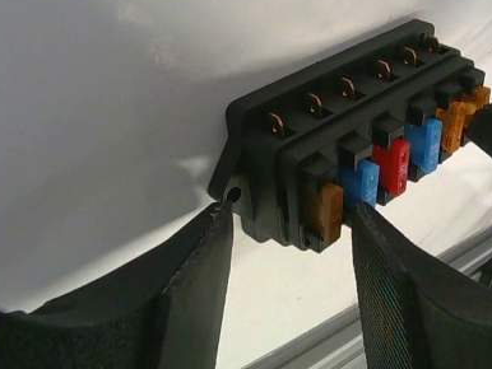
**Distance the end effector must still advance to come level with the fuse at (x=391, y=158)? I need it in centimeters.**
The fuse at (x=391, y=158): 1.5 cm.

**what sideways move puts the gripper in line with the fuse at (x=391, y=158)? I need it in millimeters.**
Maybe 37 mm right.

